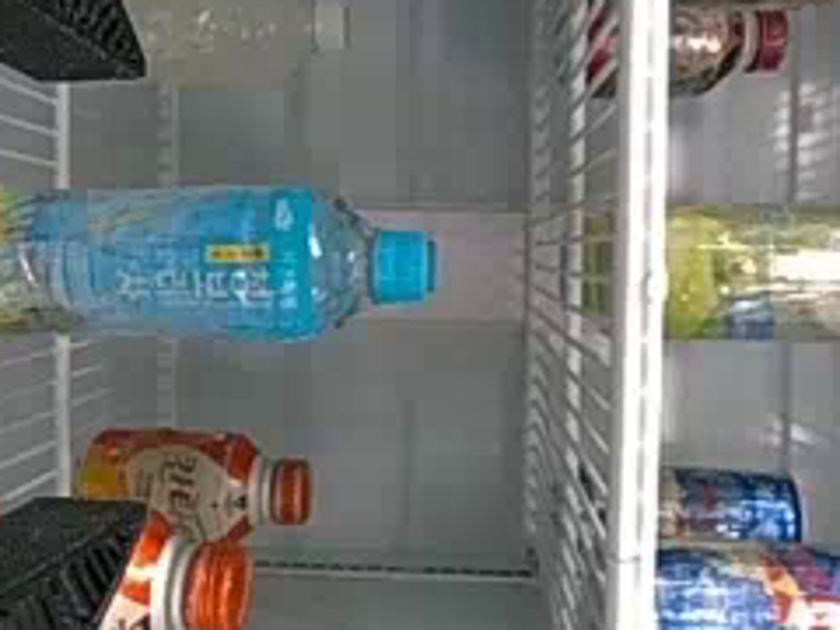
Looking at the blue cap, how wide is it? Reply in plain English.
0.025 metres, roughly.

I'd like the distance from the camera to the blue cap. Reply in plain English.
0.313 metres from the camera.

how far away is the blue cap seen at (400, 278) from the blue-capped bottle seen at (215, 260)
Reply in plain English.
About 0.074 metres, straight-line.

